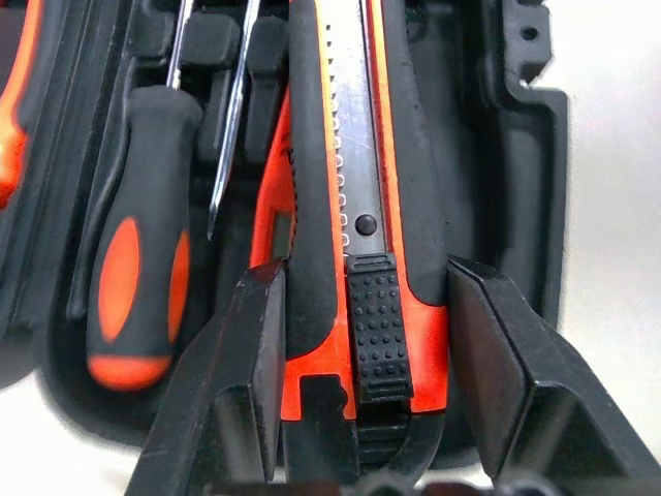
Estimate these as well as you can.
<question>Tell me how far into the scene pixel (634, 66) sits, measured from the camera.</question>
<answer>0.142 m</answer>
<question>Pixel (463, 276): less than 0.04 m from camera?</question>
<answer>no</answer>
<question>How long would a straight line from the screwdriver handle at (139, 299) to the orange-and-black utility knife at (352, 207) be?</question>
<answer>0.060 m</answer>
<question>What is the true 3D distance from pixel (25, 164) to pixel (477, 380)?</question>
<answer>0.134 m</answer>
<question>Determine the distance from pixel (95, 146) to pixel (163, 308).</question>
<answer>0.054 m</answer>
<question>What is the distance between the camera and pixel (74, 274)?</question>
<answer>0.111 m</answer>
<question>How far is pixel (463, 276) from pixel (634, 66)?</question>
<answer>0.117 m</answer>
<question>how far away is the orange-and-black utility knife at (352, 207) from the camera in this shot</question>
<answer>0.100 m</answer>
